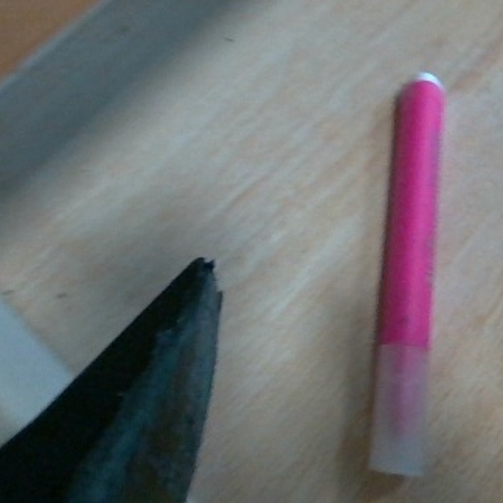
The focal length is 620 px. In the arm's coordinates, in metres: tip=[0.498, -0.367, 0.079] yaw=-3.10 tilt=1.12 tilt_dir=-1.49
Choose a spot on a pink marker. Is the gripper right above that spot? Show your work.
Pink marker: pixel (409, 263)
Where the gripper would land: (364, 411)
Gap right in the picture ≈ 0.016 m
Gap up in the picture ≈ 0.041 m
Picture right, in the arm's axes = (cos(yaw), sin(yaw)) = (cos(-3.10), sin(-3.10)) = (-0.999, -0.042)
Picture up, in the arm's axes = (-sin(yaw), cos(yaw)) = (0.042, -0.999)
Move = gap right × picture right + gap up × picture up = 0.016 × (-0.999, -0.042) + 0.041 × (0.042, -0.999) = (-0.014, -0.042) m
Goal = tip + move = (0.498, -0.367) + (-0.014, -0.042) = (0.484, -0.409) m
Length of the move = √((-0.014)² + (-0.042)²) = 0.044 m
Lined up (within 0.02 m)? 0.044 ≥ 0.02, so no
